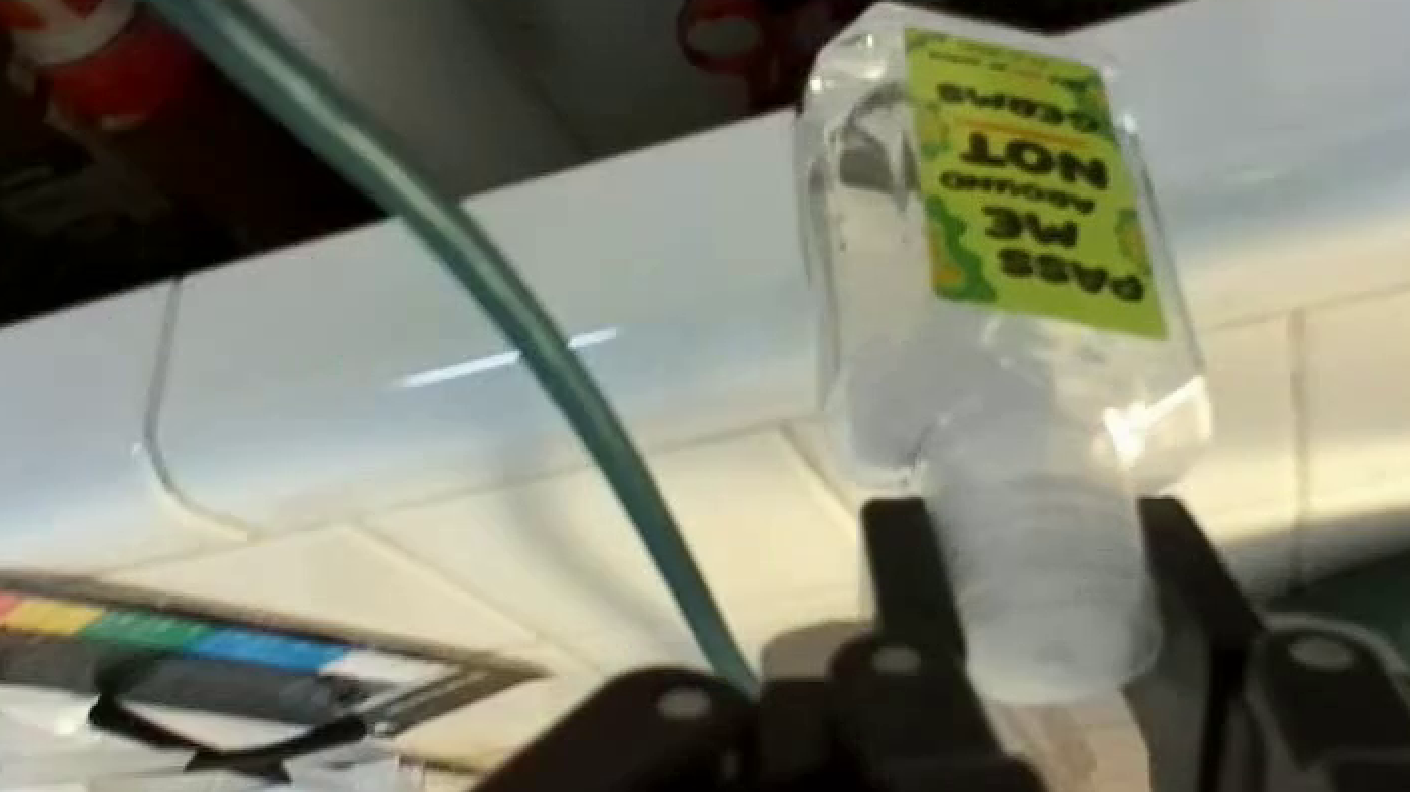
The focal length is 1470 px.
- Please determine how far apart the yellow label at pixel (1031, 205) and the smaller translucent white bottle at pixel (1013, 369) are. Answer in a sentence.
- From the yellow label at pixel (1031, 205) to the smaller translucent white bottle at pixel (1013, 369) it is 2.5 centimeters.
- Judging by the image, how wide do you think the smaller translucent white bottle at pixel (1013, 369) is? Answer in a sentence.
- The real-world width of the smaller translucent white bottle at pixel (1013, 369) is close to 4.5 centimeters.
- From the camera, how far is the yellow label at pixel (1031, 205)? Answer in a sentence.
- The yellow label at pixel (1031, 205) has a depth from the camera of 18.6 centimeters.
